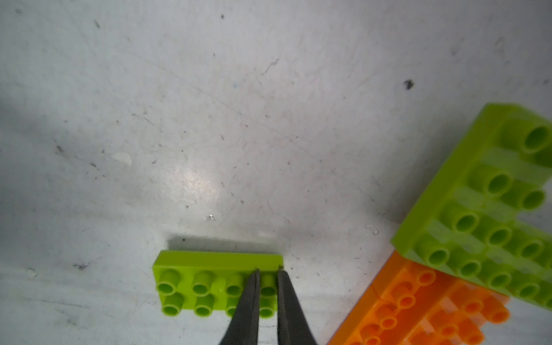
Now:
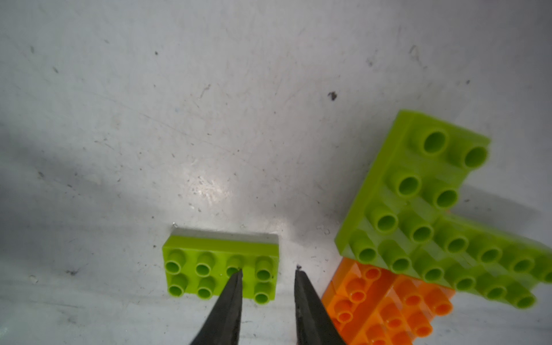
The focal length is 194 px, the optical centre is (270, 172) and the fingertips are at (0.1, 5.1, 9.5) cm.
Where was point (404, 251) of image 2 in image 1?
[470, 255]
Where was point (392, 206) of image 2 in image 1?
[470, 206]
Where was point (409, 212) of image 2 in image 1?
[483, 214]
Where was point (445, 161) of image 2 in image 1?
[532, 161]
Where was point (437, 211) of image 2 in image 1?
[513, 215]
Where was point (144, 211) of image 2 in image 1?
[178, 199]
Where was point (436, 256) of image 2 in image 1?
[500, 262]
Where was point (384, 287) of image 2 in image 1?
[437, 293]
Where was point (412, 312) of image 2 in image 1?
[461, 319]
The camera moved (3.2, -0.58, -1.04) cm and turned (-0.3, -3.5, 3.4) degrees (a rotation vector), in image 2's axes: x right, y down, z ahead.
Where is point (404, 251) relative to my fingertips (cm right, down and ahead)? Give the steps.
In image 1: (470, 255)
Lens distortion: small
Corrected for the turn = (470, 255) rotated by (0.3, 3.5, -3.4) degrees = (501, 246)
Disparity in x = 501 - 404 = 97 px
Pixels from centre = 501 - 270 = 231 px
Depth = (focal length × move right - pixels from centre × move ahead) / disparity = (194 × 3.2 - 231 × (-1.04)) / 97 = (620.8 - (-240.24)) / 97 = 861.04 / 97 = 8.9 cm
Right of the camera ≈ 6.2 cm
Down from the camera ≈ 3.4 cm
From the fingertips = (right, down, depth) - fingertips = (6.2, 3.4, 8.9) - (0.1, 5.1, 9.5) = (6.1, -1.7, -0.6) cm
Would closing now pinch that exact spot? no
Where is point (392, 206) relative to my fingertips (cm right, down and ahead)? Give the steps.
In image 1: (470, 206)
Lens distortion: small
Corrected for the turn = (470, 206) rotated by (0.3, 3.5, -3.4) degrees = (498, 194)
Disparity in x = 498 - 392 = 106 px
Pixels from centre = 498 - 270 = 228 px
Depth = (focal length × move right - pixels from centre × move ahead) / disparity = (194 × 3.2 - 228 × (-1.04)) / 106 = (620.8 - (-237.12)) / 106 = 857.92 / 106 = 8.1 cm
Right of the camera = (x - centre x) × depth / focal length = (392 - 270) × 8.1 / 194 = 5.1 cm
Down from the camera = (y - centre y) × depth / focal length = (206 - 172) × 8.1 / 194 = 1.4 cm
From the fingertips = (right, down, depth) - fingertips = (5.1, 1.4, 8.1) - (0.1, 5.1, 9.5) = (5.0, -3.7, -1.4) cm
Would closing now pinch that exact spot? no
